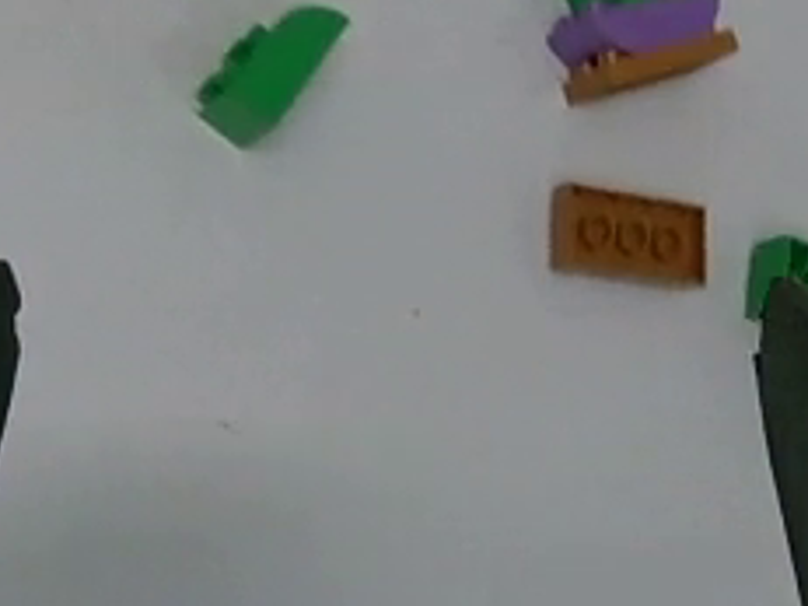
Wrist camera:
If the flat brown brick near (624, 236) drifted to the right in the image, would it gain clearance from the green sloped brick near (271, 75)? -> Yes
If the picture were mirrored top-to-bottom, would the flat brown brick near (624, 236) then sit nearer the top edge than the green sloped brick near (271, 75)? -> Yes
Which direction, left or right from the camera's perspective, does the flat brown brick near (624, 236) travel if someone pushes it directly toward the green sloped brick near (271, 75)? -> Left
